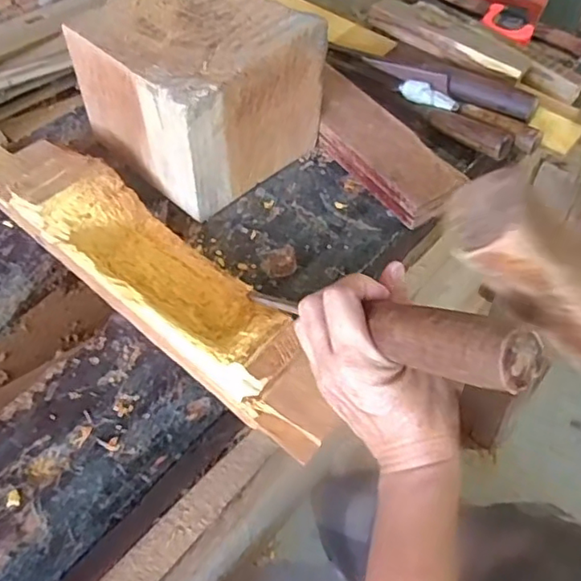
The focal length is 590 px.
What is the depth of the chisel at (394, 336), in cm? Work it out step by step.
Endpoints: (250, 295), (542, 368)
Physical size ≈ 19.1 cm
Size in pixels = √((542 - 250)² + (368 - 295)²) = 301 px
Depth = focal length × physical size / size in pixels = 590 × 19.1 / 301 = 37.4 cm
